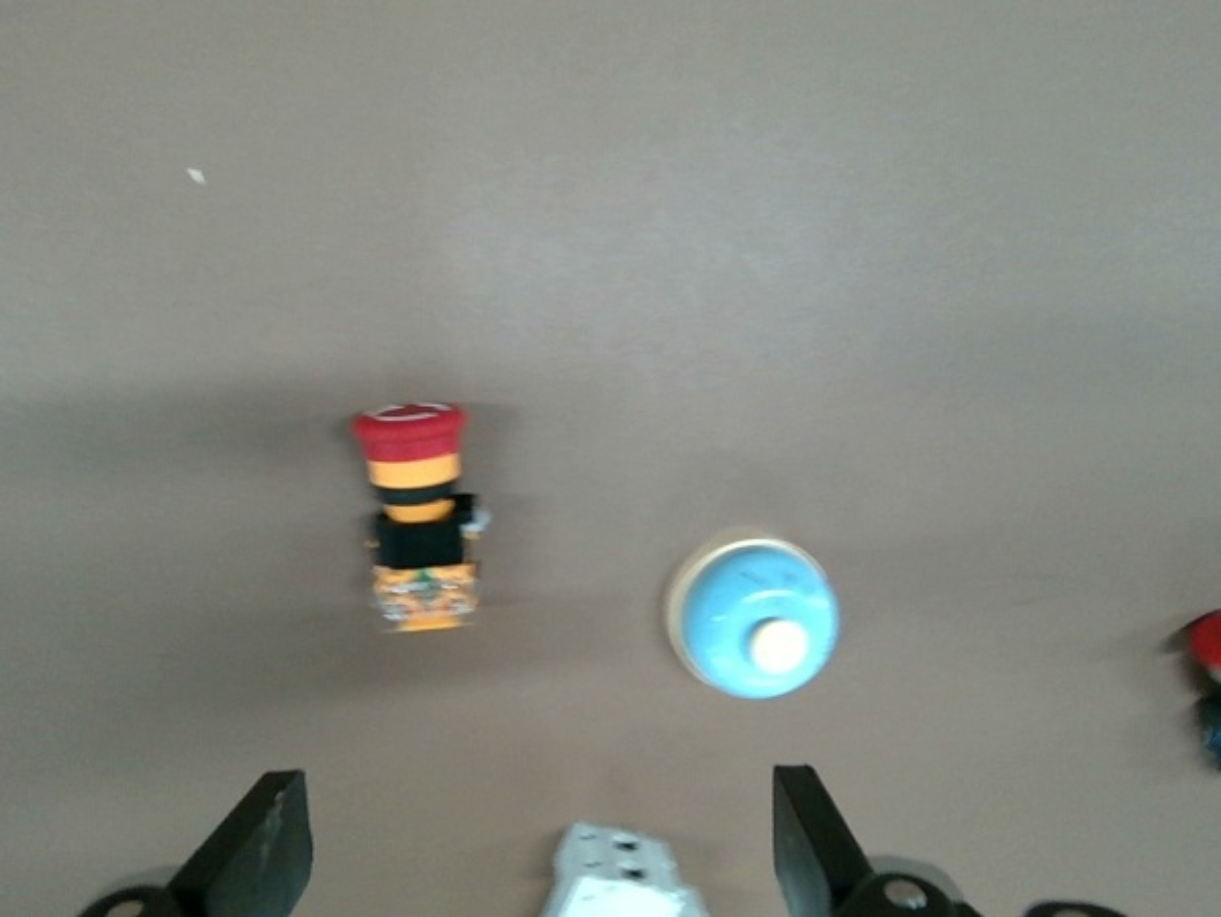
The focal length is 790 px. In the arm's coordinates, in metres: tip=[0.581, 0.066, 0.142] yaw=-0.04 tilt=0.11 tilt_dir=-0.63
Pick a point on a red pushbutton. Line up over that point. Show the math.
Red pushbutton: at (421, 511)
Where the gripper would land: (524, 579)
Gap right in the picture ≈ -0.035 m
Gap up in the picture ≈ 0.034 m
Picture right, in the arm's axes = (cos(yaw), sin(yaw)) = (cos(-0.04), sin(-0.04)) = (0.999, -0.040)
Picture up, in the arm's axes = (-sin(yaw), cos(yaw)) = (0.040, 0.999)
Move = gap right × picture right + gap up × picture up = -0.035 × (0.999, -0.040) + 0.034 × (0.040, 0.999) = (-0.034, 0.035) m
New position = tip + move = (0.581, 0.066) + (-0.034, 0.035) = (0.547, 0.101) m
Distance to move = √((-0.034)² + 0.035²) = 0.049 m
Already lined up (within 0.02 m)? 0.049 ≥ 0.02, so no
